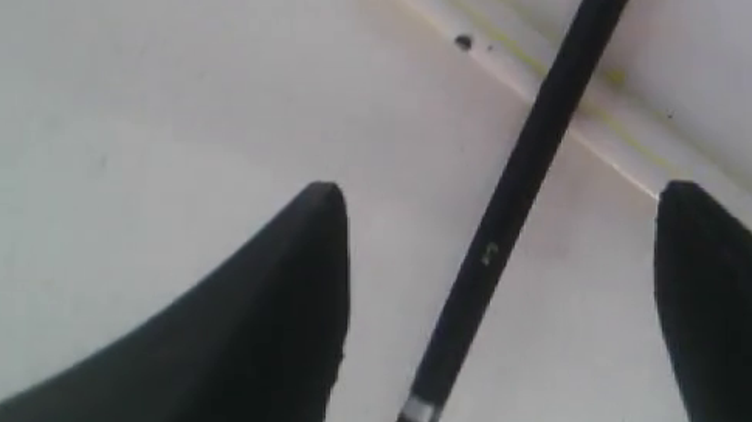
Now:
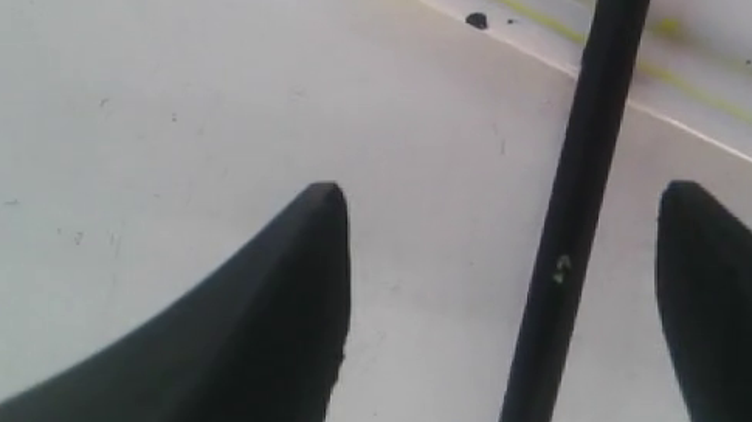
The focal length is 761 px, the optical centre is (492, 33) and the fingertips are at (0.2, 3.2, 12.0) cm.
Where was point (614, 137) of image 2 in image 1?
[552, 156]
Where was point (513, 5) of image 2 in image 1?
[496, 35]
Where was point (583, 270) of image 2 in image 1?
[506, 257]
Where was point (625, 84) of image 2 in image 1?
[570, 111]
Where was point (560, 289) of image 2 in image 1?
[485, 268]
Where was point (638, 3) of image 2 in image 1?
[594, 49]
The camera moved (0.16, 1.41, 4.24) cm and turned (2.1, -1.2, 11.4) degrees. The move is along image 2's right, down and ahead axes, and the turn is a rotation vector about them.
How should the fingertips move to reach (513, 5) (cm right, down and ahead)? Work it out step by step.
In image 1: (496, 35)
Lens distortion: small
Corrected for the turn = (496, 35) rotated by (-2.1, 1.2, -11.4) degrees = (515, 60)
Parallax in y = 60 - 5 = 55 px
Pixels from centre = 60 - 33 = 27 px
Depth = (focal length * move down - pixels from centre * move ahead) / parallax = (761 * 1.41 - 27 * 4.24) / 55 = (1073.01 - 114.48) / 55 = 958.53 / 55 = 17.4 cm
Right of the camera = (x - centre x) * depth / focal length = (513 - 492) * 17.4 / 761 = 0.5 cm
Down from the camera = (y - centre y) * depth / focal length = (5 - 33) * 17.4 / 761 = -0.6 cm
Offset = (right, down, depth) - fingertips = (0.5, -0.6, 17.4) - (0.2, 3.2, 12.0) = (0.3, -3.8, 5.4) cm
Is that point where the fingertips would close? no
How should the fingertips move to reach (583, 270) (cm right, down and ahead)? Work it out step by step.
In image 1: (506, 257)
Lens distortion: small
Corrected for the turn = (506, 257) rotated by (-2.1, 1.2, -11.4) degrees = (569, 279)
Parallax in x = 569 - 583 = -14 px
Pixels from centre = 569 - 492 = 77 px
Depth = (focal length * move right - pixels from centre * move ahead) / parallax = (761 * 0.16 - 77 * 4.24) / (-14) = (121.76 - 326.48) / (-14) = -204.72 / (-14) = 14.6 cm
Right of the camera = (x - centre x) * depth / focal length = (583 - 492) * 14.6 / 761 = 1.7 cm
Down from the camera = (y - centre y) * depth / focal length = (270 - 33) * 14.6 / 761 = 4.5 cm
Offset = (right, down, depth) - fingertips = (1.7, 4.5, 14.6) - (0.2, 3.2, 12.0) = (1.5, 1.3, 2.6) cm
Is that point where the fingertips would close? no
